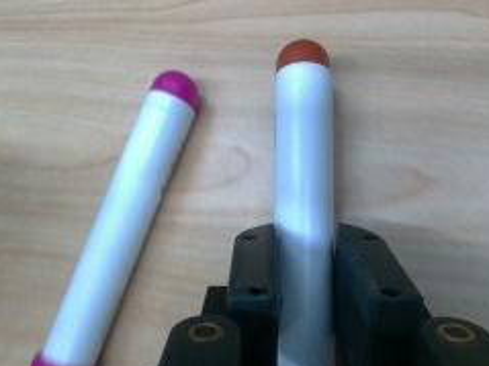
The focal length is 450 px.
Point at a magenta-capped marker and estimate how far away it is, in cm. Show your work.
Location: (125, 215)
Endpoints: (91, 229), (141, 247)
Size in pixels = sqrt((141 - 91)^2 + (247 - 229)^2) = 53 px
Actual size ≈ 1.5 cm
Distance from the camera = focal length * actual size / size in pixels = 450 * 1.5 / 53 = 12.7 cm
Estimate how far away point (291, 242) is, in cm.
9.4
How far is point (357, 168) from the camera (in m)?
0.122
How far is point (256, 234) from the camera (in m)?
0.095
